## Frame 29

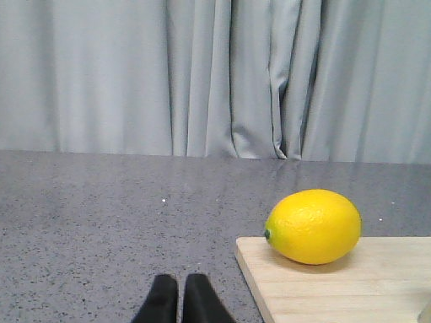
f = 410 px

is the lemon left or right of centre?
Right.

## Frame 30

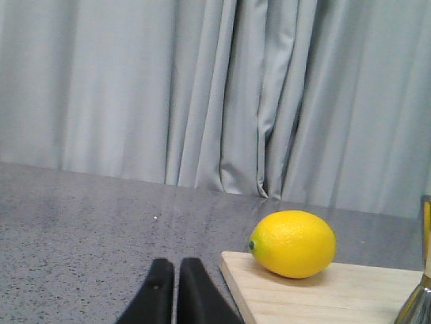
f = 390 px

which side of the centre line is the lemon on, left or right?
Right.

